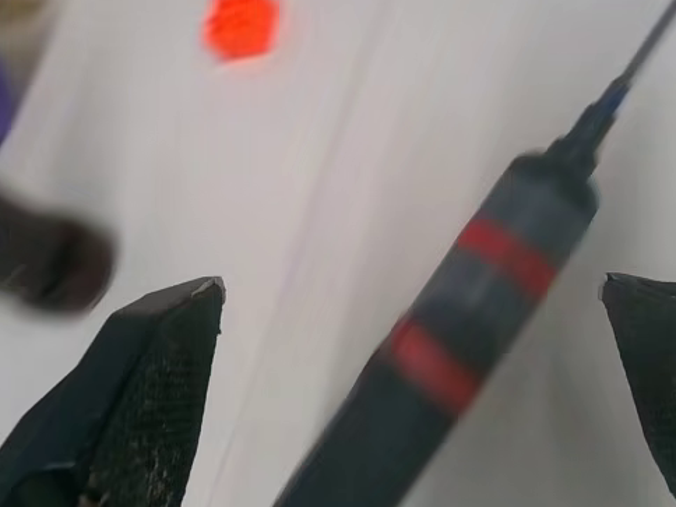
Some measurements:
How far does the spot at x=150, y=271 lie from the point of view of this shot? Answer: The camera is 28.7 cm from the spot at x=150, y=271.
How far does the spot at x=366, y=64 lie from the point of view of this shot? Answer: The camera is 25.4 cm from the spot at x=366, y=64.
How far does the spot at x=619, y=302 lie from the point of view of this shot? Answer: The camera is 9.4 cm from the spot at x=619, y=302.
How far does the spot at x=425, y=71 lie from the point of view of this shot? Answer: The camera is 23.6 cm from the spot at x=425, y=71.
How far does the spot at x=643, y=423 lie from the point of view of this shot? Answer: The camera is 8.6 cm from the spot at x=643, y=423.
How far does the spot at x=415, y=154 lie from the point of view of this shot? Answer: The camera is 22.6 cm from the spot at x=415, y=154.
